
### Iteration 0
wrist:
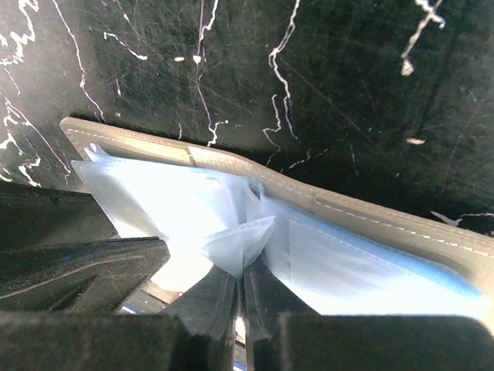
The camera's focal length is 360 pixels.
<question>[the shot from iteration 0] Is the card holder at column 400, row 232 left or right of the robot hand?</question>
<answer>I'm going with right.</answer>

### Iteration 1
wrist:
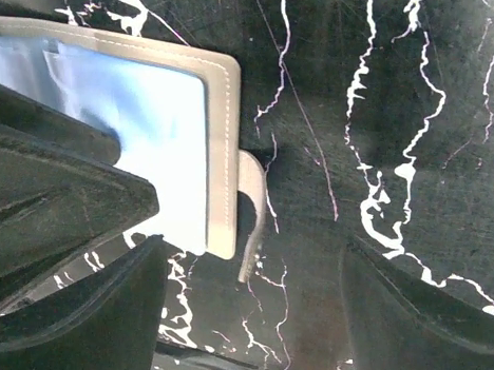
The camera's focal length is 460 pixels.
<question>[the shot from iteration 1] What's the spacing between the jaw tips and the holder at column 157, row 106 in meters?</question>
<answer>Roughly 0.071 m.</answer>

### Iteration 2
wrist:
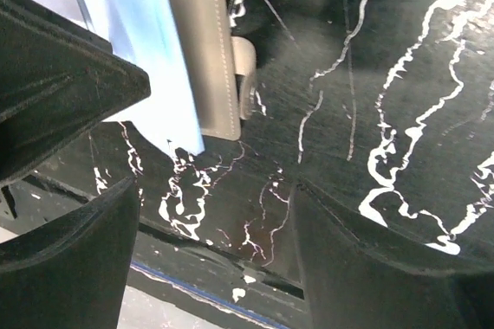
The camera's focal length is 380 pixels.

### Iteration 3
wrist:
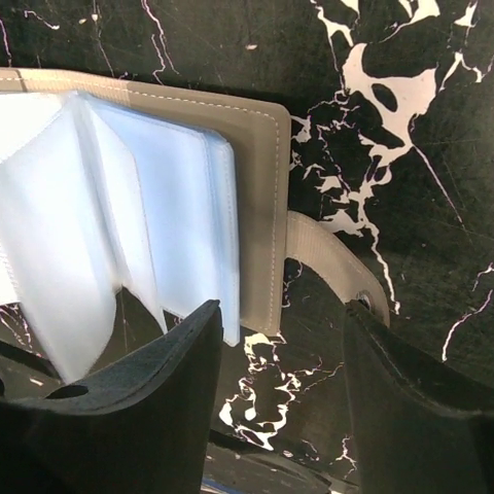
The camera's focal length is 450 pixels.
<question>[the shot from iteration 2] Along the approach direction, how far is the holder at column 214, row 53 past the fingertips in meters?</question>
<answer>The holder at column 214, row 53: 0.081 m.</answer>
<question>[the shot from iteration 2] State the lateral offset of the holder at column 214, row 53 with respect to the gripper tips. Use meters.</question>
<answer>Roughly 0.001 m right.</answer>
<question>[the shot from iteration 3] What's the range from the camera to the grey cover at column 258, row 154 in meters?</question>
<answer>The depth is 0.152 m.</answer>
